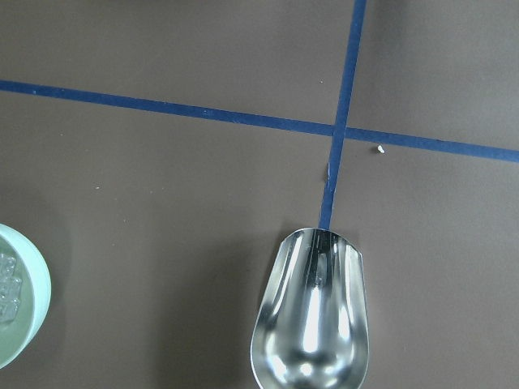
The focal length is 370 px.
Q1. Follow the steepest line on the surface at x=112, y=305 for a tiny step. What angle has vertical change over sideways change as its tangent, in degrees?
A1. about 0°

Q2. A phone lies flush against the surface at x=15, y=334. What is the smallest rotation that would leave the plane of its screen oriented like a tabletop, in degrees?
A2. about 36°

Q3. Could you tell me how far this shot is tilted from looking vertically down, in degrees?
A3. about 5°

